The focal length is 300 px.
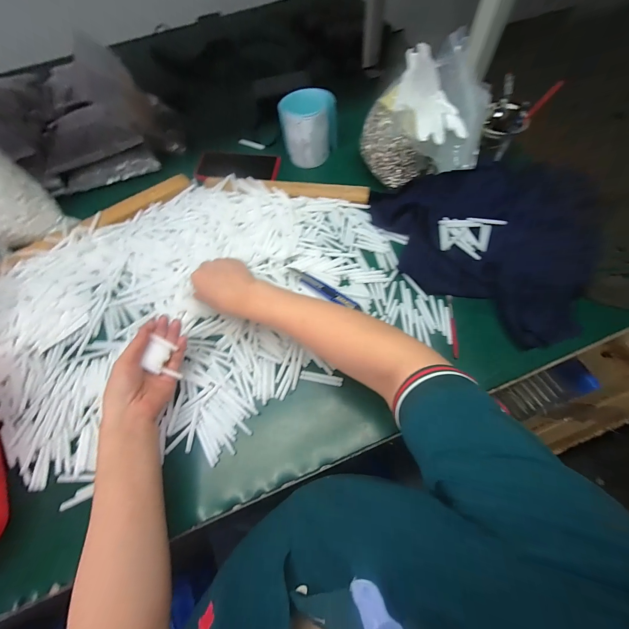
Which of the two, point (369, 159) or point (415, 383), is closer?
point (415, 383)

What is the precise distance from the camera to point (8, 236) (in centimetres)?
49.4

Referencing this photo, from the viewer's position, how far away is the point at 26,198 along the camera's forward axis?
49.8cm

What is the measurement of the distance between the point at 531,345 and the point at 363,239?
29.6cm

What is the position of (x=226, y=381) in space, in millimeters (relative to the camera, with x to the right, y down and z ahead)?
(-123, 94, 418)

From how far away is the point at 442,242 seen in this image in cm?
49.6

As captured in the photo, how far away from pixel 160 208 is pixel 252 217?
0.600 ft

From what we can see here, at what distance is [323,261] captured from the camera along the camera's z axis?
49.5cm

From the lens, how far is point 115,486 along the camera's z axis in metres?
0.307

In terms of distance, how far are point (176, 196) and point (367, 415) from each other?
0.519 m

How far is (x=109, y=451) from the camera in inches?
12.28

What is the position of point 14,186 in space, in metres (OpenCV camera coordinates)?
(-0.488, -0.208, 0.485)

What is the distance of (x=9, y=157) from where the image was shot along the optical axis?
49.8 centimetres

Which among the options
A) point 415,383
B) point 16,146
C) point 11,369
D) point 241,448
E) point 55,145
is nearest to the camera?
point 415,383

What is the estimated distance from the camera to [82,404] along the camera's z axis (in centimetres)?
41.4

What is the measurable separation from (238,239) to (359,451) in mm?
387

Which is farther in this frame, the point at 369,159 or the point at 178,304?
the point at 369,159

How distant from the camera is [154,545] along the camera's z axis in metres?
0.307

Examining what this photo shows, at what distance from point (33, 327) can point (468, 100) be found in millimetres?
764

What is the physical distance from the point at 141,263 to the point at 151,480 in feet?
1.134

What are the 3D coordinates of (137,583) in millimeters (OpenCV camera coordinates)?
(-171, 261, 288)

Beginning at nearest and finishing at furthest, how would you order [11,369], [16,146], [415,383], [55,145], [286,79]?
[415,383] → [11,369] → [16,146] → [55,145] → [286,79]

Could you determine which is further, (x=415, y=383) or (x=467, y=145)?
(x=467, y=145)
